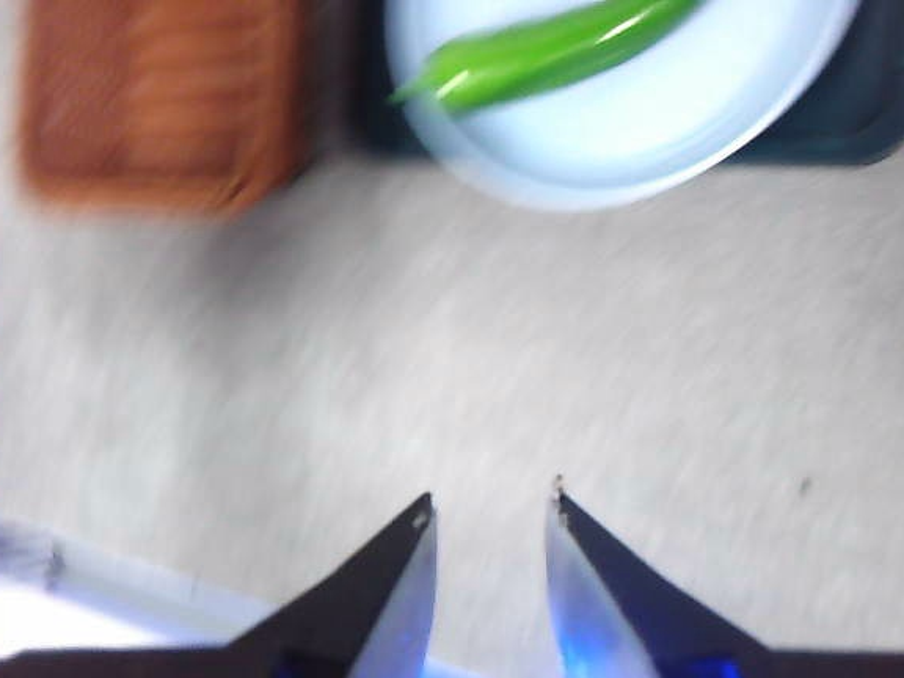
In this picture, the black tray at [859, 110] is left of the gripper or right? right
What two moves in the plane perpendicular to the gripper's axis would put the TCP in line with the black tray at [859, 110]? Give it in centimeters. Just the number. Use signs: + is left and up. (-14.4, 6.8)
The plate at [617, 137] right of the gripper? Yes.
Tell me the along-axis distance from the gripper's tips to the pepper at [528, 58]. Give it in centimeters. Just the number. 21.3
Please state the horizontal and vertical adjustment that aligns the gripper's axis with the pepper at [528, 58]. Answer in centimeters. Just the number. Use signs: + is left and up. (-1.6, 8.8)
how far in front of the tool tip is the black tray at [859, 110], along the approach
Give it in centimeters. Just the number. 18.2
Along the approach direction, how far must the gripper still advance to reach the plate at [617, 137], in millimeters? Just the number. 218
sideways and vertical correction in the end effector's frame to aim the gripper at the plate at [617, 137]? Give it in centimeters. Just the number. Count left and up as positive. (-5.6, 5.7)
